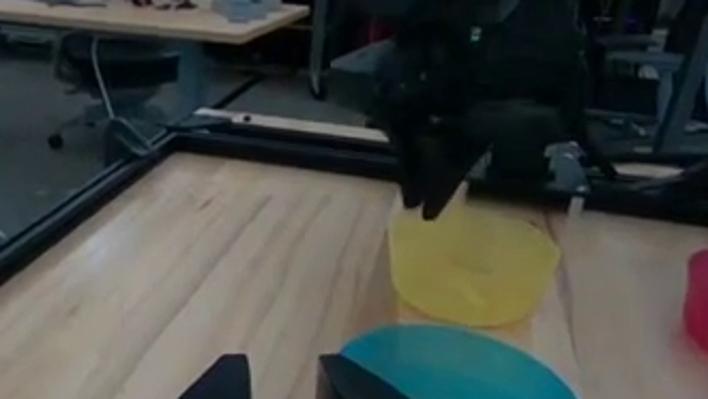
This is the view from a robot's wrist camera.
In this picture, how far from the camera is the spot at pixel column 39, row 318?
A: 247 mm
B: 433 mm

B

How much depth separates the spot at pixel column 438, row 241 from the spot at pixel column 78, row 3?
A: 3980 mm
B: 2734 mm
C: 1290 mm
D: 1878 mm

D

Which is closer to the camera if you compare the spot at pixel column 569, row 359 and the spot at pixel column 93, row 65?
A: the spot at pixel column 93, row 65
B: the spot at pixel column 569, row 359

B

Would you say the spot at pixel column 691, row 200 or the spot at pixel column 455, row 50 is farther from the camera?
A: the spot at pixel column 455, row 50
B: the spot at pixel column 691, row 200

B

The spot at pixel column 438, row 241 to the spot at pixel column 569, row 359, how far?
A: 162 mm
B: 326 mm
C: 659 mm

A

